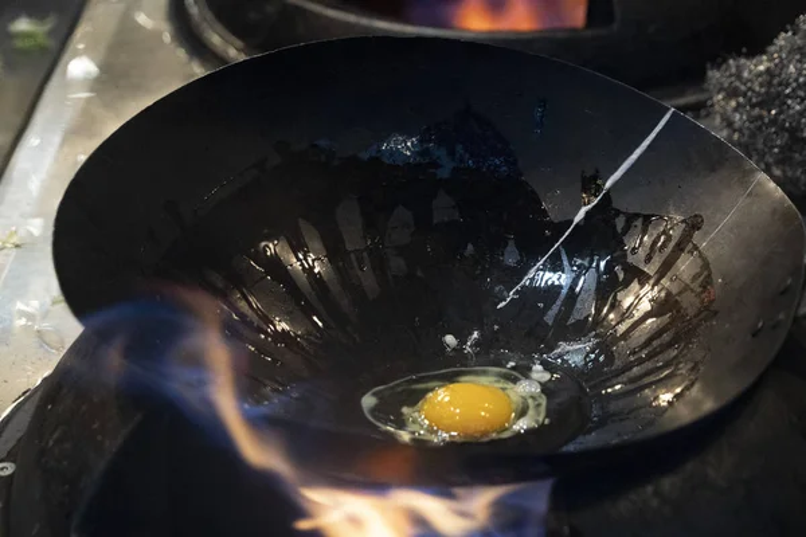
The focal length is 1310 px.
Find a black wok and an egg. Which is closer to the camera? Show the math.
Black wok: pixel (429, 247), depth ≈ 67.7 cm
Egg: pixel (457, 406), depth ≈ 57.9 cm
Comparison: 57.9 < 67.7
Closer to the camera: egg
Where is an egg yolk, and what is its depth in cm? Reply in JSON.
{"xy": [468, 410], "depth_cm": 57.8}
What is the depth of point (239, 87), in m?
0.643
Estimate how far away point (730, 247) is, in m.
0.623
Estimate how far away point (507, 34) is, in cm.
85.6
